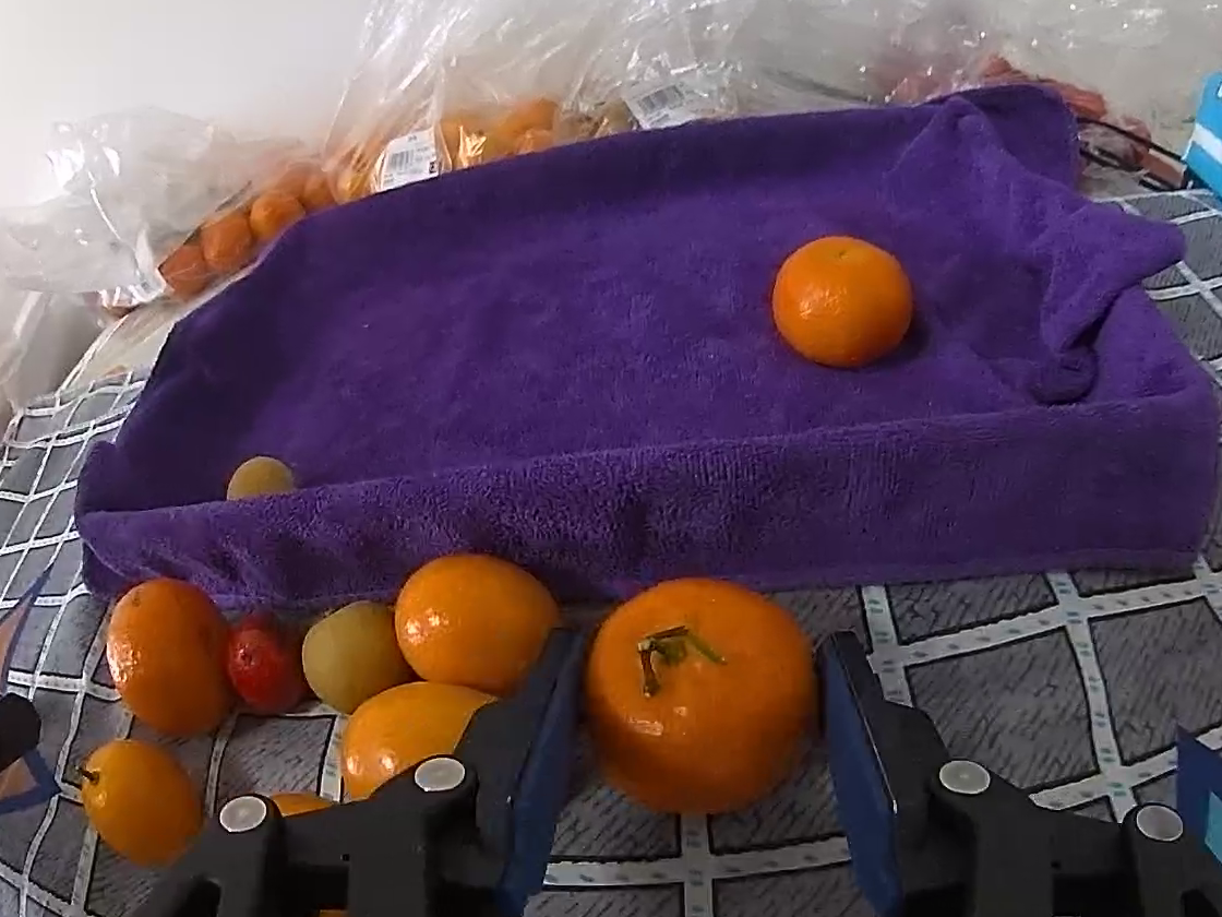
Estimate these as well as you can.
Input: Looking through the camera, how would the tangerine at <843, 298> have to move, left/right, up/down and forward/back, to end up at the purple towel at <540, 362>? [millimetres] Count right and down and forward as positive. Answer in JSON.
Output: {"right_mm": -90, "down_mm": 11, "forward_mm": 39}
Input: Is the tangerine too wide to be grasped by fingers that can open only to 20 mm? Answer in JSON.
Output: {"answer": true}
